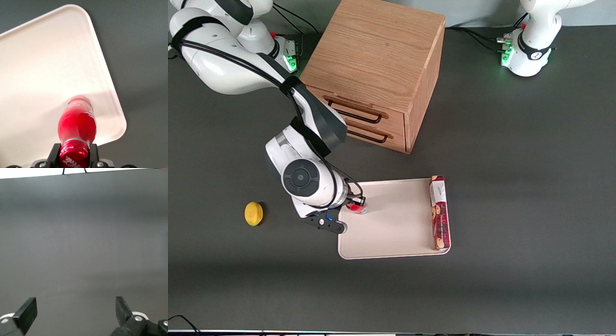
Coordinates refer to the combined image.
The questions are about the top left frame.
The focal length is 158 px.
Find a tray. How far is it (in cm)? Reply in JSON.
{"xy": [12, 82], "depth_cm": 29.7}
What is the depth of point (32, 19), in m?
0.27
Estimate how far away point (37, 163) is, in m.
0.11
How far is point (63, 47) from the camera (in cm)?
28.0
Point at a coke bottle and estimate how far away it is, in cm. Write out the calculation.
Location: (76, 125)
Opposite edges: (59, 137), (95, 135)
Apparent size = √((95 - 59)² + (137 - 135)²) = 36 px
Physical size ≈ 4.1 cm
Depth = focal length × physical size / apparent size = 158 × 4.1 / 36 = 18.0 cm
